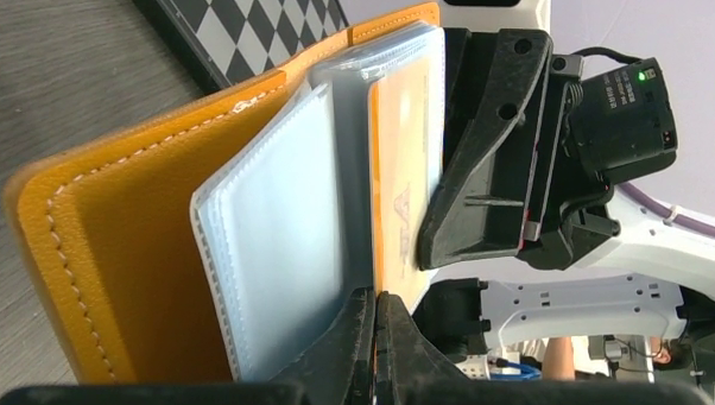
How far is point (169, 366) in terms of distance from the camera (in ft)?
0.329

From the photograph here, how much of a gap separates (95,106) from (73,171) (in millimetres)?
240

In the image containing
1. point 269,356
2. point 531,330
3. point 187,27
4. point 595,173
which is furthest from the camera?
point 531,330

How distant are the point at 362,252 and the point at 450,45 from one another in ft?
0.449

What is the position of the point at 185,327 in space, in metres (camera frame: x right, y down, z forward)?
(-0.034, 0.025, 0.102)

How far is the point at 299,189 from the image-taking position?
112 millimetres

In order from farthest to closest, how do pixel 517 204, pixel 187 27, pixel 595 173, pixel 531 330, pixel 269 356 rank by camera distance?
1. pixel 531 330
2. pixel 187 27
3. pixel 595 173
4. pixel 517 204
5. pixel 269 356

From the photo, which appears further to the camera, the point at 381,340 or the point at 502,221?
the point at 502,221

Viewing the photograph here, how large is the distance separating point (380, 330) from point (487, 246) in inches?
5.00

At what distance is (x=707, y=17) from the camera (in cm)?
64.8

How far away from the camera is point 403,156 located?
0.148 meters

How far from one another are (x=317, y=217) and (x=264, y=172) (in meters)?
0.025

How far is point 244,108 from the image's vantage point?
109mm

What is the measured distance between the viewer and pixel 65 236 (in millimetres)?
83

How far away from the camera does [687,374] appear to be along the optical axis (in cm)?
93.2

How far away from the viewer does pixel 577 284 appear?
524mm

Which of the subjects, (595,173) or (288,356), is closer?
(288,356)

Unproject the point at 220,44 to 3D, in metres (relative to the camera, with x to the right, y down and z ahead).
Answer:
(-0.099, -0.115, 0.386)

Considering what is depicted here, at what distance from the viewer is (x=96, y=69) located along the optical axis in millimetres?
299

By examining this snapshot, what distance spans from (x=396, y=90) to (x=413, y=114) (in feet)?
0.053

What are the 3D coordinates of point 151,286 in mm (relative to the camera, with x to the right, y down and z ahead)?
(-38, 16, 95)

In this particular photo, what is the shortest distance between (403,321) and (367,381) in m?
0.031

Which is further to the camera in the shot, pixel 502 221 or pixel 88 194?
pixel 502 221
